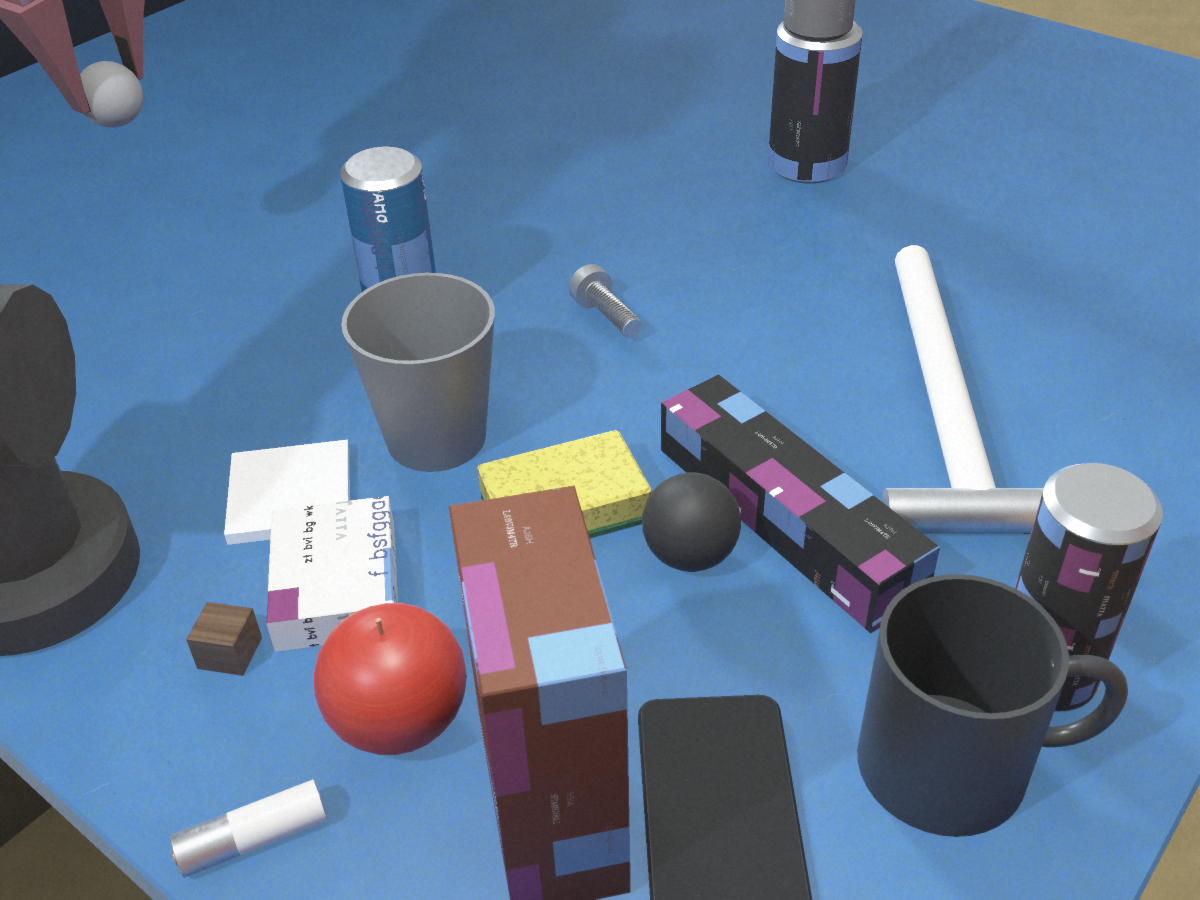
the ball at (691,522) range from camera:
0.708 metres.
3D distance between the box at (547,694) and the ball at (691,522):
0.239 metres.
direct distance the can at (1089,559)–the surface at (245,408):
0.545 metres.
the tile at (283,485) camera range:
0.796 metres.
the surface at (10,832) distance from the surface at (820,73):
1.399 metres.
